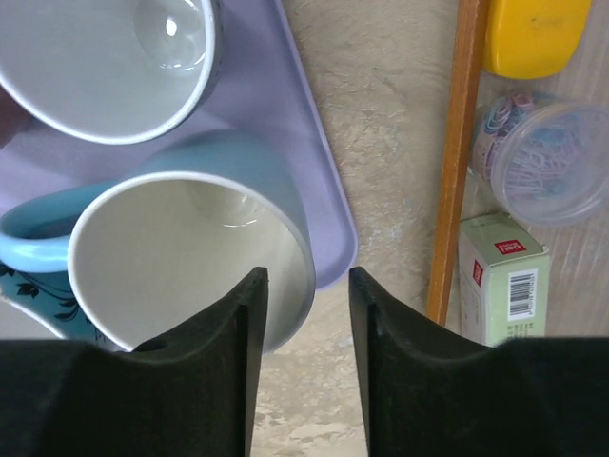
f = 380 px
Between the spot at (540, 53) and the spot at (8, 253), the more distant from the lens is the spot at (540, 53).
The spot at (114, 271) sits 14.3 centimetres from the camera.
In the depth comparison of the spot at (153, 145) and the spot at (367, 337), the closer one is the spot at (367, 337).
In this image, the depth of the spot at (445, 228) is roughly 21.5 centimetres.
